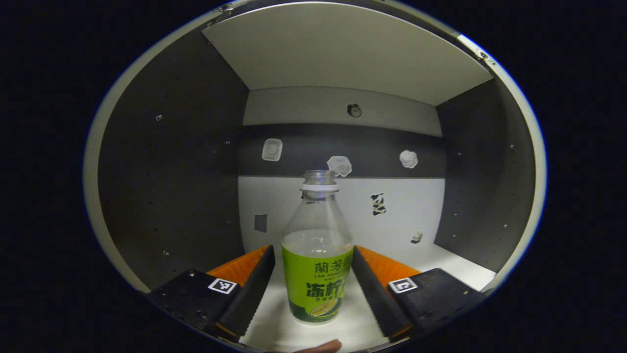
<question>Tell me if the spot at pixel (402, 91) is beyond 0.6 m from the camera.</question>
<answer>No</answer>
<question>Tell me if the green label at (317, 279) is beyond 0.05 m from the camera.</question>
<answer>Yes</answer>
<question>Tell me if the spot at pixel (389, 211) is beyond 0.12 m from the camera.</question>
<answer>Yes</answer>
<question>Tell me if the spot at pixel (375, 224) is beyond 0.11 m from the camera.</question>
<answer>Yes</answer>
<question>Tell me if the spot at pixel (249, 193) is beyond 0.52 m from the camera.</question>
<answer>No</answer>
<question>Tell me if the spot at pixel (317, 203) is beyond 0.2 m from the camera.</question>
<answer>No</answer>
